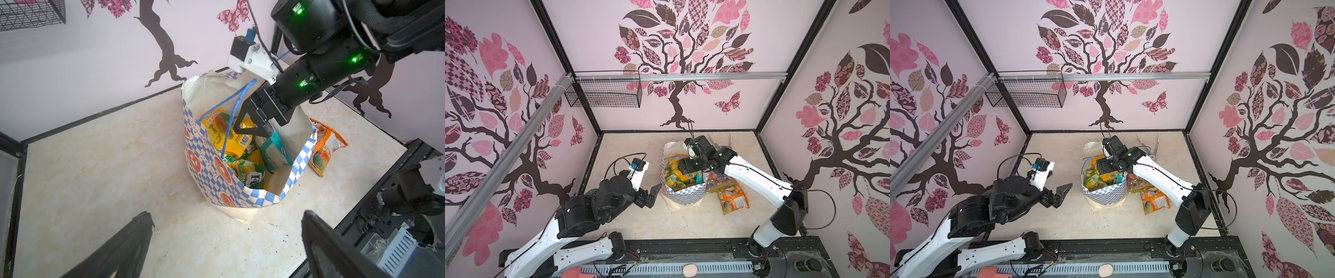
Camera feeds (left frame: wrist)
In the gripper's forward direction, the gap from the tips to the paper bag located at (206, 165) measures 7.0 inches.
Centering the tool tip on the paper bag located at (206, 165) calls for a sideways translation of 1.2 inches to the left.
